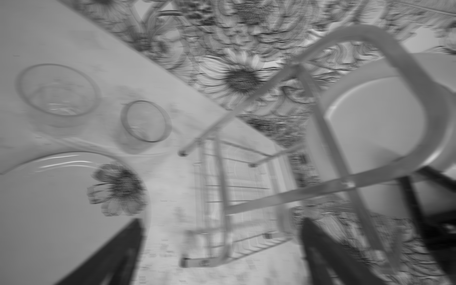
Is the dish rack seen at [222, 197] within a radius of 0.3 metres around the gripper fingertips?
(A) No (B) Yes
(B) Yes
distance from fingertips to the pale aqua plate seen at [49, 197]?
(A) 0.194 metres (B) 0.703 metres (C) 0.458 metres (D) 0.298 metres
(D) 0.298 metres
